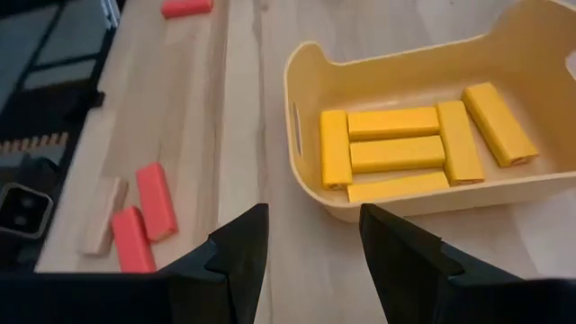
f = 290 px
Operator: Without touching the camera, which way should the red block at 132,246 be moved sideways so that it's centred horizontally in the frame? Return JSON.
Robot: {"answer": "right"}
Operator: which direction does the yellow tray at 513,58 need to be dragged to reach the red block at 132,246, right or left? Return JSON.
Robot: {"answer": "left"}
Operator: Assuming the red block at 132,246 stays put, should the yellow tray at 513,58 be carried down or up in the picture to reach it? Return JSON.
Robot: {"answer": "down"}
